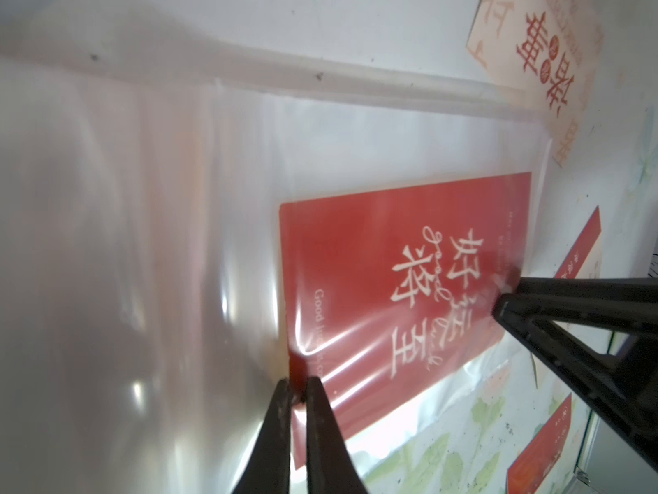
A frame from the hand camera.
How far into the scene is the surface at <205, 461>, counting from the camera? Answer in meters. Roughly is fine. About 0.09 m from the camera.
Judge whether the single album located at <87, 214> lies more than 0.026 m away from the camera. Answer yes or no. yes
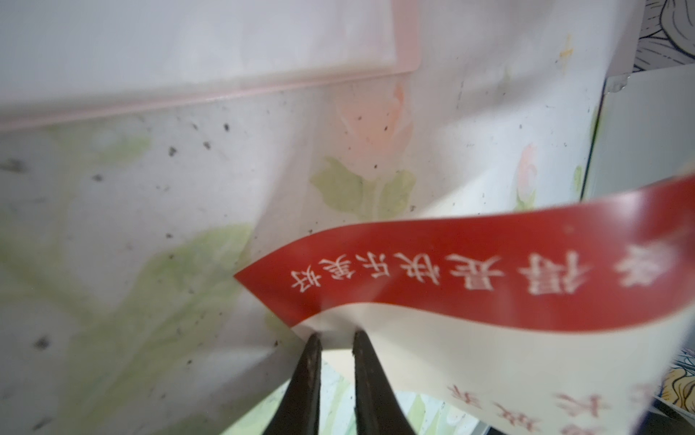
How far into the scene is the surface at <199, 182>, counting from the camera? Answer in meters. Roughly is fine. About 0.06 m from the camera.
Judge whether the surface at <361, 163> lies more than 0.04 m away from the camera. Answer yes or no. yes
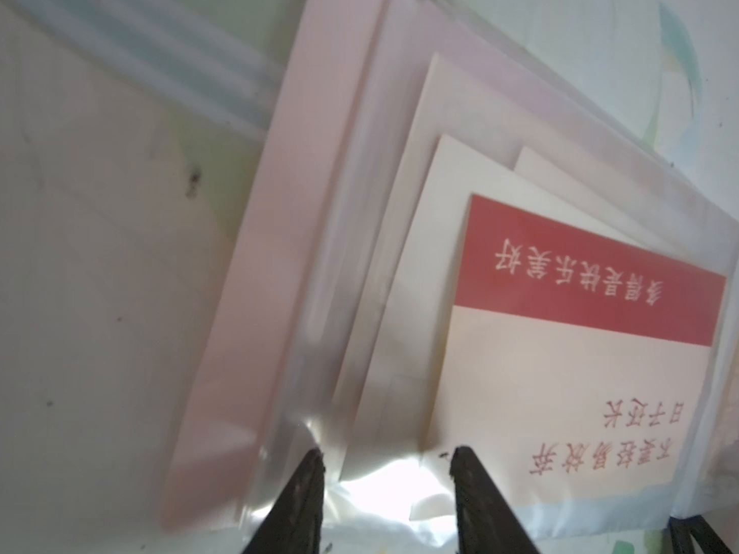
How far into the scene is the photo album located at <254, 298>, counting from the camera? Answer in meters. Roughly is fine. About 0.08 m from the camera.
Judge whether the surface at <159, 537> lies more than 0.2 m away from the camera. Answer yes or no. no
